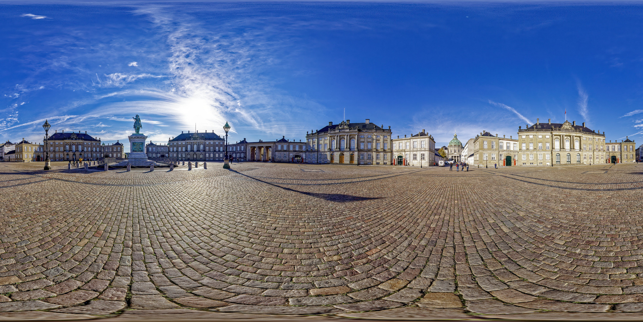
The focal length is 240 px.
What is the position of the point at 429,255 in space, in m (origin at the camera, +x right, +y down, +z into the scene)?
(1.70, 1.48, 3.71)

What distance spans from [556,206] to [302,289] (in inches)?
331

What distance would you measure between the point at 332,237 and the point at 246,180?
11.3 meters

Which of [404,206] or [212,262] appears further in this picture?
[404,206]

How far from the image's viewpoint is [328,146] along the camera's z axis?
6406 cm

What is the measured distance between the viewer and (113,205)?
6.90 metres

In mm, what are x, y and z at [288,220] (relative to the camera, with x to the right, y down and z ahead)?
(-788, 1391, 5555)

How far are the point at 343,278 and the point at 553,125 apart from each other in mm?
79992

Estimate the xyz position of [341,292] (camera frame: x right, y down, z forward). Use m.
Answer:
(0.24, 1.55, 2.79)

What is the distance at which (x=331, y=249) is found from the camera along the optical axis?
3900 mm

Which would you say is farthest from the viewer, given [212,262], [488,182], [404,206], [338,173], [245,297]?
[338,173]

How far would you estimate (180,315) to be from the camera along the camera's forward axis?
2.36 meters

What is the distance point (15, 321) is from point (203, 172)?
66.0 ft

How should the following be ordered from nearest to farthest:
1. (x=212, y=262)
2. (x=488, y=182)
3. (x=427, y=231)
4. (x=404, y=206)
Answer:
(x=212, y=262) → (x=427, y=231) → (x=404, y=206) → (x=488, y=182)

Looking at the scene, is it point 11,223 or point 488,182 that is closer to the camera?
point 11,223

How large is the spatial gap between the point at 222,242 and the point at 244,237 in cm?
38

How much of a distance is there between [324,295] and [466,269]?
207cm

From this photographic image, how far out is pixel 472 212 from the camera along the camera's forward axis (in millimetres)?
6320

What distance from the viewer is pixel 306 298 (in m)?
2.70

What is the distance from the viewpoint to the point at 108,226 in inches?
198

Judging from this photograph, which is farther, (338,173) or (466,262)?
(338,173)

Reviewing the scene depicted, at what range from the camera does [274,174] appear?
19750mm

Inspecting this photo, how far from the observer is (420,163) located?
5538 cm
